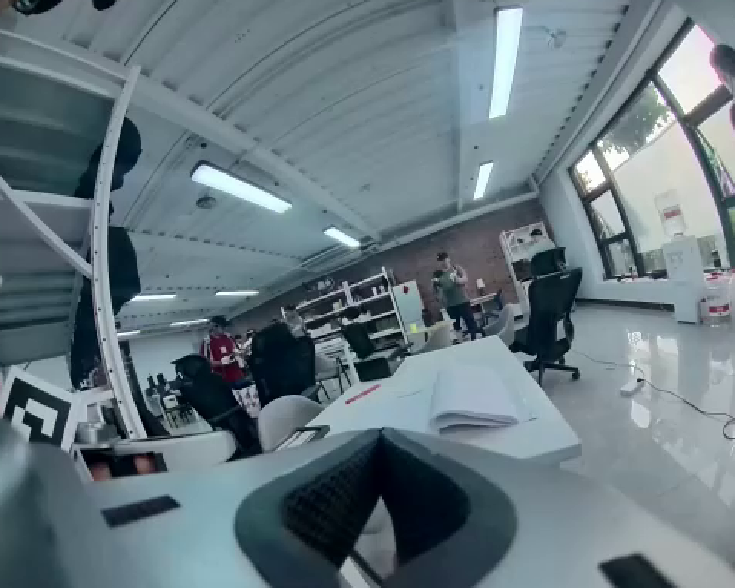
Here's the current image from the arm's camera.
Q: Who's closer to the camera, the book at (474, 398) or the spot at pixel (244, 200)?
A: the book at (474, 398)
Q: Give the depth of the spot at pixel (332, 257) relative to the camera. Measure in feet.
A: 15.5 ft
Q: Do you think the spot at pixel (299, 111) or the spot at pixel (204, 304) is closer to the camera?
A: the spot at pixel (299, 111)
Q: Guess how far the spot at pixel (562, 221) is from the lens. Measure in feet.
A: 11.5 ft
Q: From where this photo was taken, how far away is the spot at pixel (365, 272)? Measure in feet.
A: 15.8 ft
